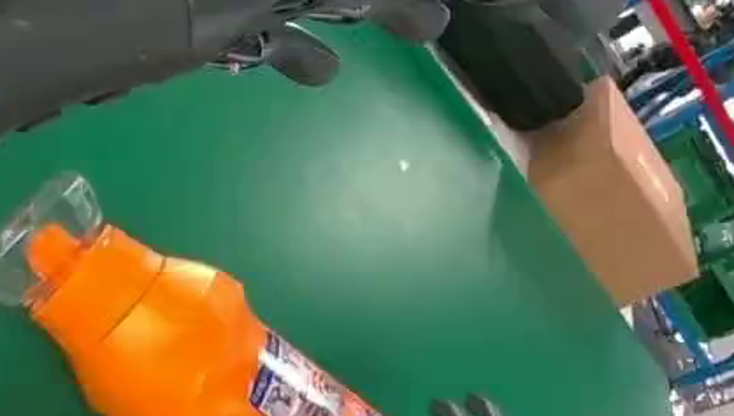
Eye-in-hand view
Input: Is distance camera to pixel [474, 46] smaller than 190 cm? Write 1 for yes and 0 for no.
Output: 1
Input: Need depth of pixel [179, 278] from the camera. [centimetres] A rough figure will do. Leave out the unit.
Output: 31
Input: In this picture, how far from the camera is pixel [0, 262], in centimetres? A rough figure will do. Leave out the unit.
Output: 31
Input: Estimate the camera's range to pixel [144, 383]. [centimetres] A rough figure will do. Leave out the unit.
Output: 29
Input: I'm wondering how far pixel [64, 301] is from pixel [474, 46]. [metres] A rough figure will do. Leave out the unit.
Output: 0.65
